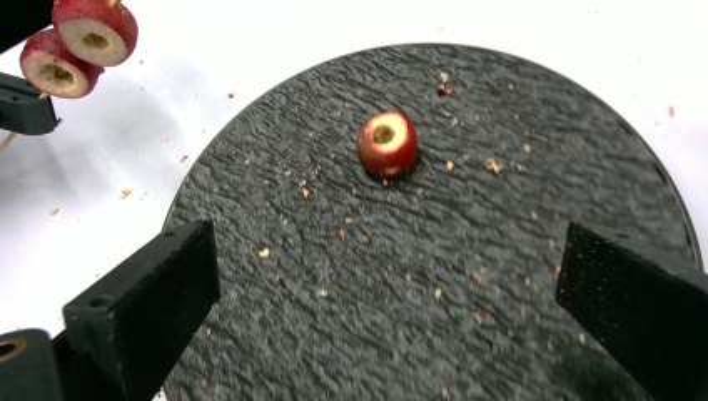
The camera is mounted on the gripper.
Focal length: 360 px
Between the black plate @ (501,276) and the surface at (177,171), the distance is 18.9 cm.
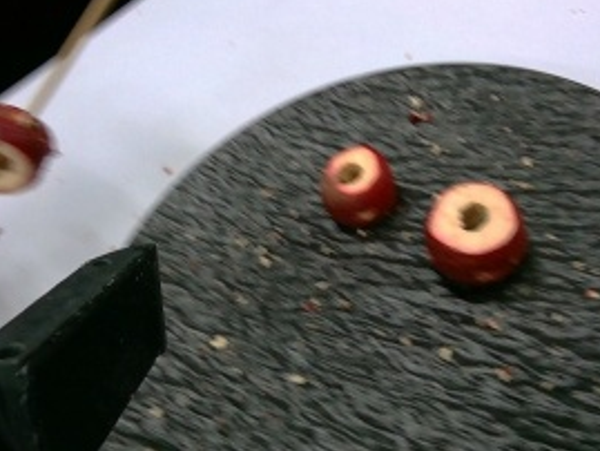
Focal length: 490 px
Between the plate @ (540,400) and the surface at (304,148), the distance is 13.7 cm.
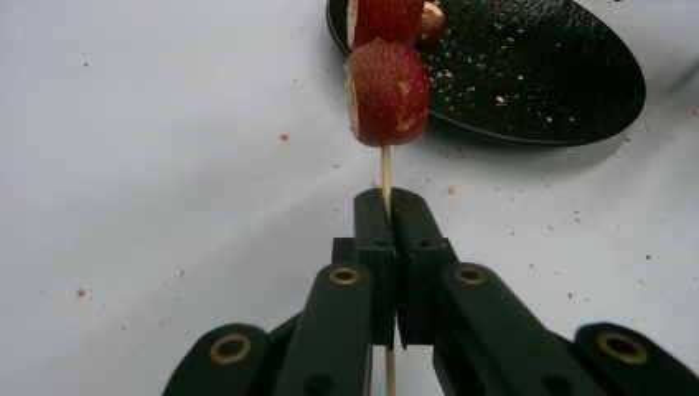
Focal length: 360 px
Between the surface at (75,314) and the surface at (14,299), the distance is 2.2 cm.
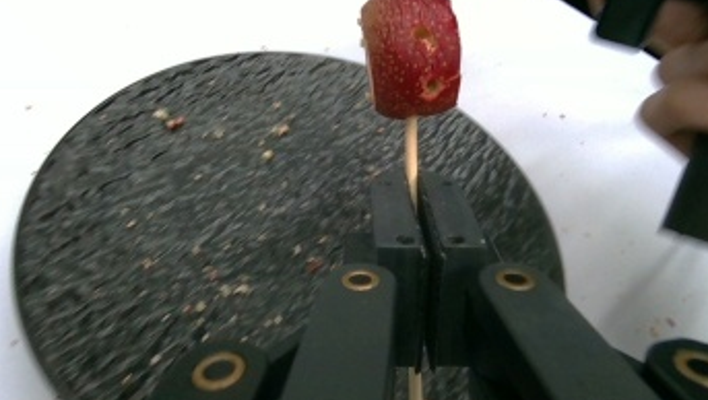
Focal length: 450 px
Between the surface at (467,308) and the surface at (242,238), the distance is 12.0 cm.
